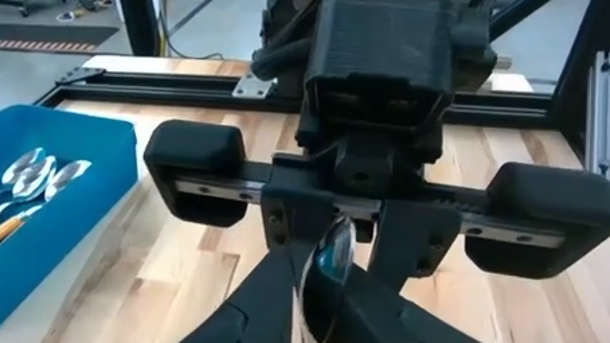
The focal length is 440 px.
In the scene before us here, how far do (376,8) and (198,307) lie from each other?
290mm

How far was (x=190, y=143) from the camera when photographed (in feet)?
0.597

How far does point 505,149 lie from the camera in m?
0.563

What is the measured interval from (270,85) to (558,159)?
0.385 meters

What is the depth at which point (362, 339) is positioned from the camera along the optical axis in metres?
0.067

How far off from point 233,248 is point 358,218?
0.798ft

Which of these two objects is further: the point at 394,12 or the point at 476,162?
the point at 476,162

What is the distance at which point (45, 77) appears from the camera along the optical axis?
2.722m

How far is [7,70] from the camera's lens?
2790 millimetres

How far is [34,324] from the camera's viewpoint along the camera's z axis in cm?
33.2

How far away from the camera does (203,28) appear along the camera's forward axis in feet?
11.045

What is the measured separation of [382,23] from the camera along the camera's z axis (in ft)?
0.477

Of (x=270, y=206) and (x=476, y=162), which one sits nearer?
(x=270, y=206)

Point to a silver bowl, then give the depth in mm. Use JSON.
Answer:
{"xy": [329, 262], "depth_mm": 91}

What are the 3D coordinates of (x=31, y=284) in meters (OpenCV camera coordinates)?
(-0.241, 0.099, 0.356)

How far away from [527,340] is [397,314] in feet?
1.086

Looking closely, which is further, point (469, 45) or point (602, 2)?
point (602, 2)

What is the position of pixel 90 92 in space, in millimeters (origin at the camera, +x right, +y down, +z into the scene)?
(-333, -123, 649)
